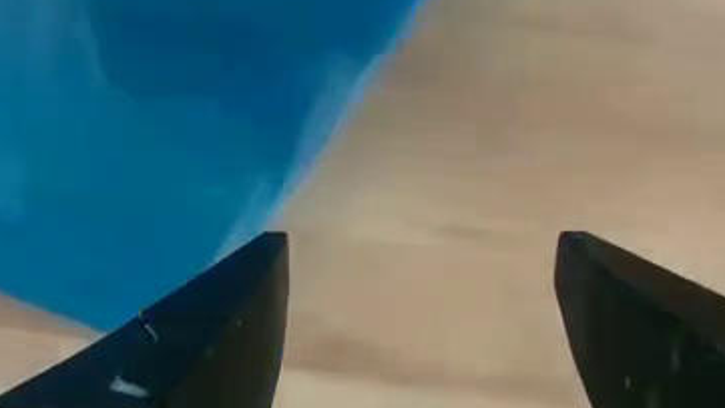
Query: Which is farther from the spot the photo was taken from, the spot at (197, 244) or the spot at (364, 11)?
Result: The spot at (197, 244).
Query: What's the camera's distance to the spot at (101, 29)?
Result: Roughly 116 mm.
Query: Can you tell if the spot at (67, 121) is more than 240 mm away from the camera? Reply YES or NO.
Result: NO.
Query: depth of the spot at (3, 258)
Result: Roughly 148 mm.
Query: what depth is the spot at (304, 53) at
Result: Roughly 118 mm.
